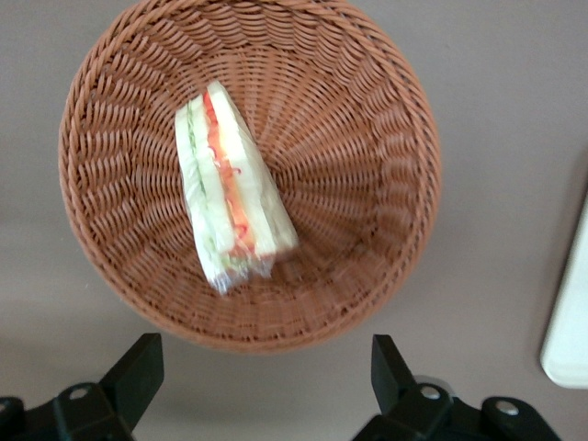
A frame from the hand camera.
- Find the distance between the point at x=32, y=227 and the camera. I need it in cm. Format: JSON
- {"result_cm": 34.1}
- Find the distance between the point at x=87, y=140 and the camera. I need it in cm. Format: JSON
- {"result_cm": 27.3}
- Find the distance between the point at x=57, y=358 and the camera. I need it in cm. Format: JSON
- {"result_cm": 38.5}
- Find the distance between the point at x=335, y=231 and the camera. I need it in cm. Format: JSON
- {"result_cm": 32.6}
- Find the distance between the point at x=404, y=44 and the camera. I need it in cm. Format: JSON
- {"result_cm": 29.3}
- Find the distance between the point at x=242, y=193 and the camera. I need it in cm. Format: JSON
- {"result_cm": 22.7}
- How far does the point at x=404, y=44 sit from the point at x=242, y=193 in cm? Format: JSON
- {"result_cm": 19.1}
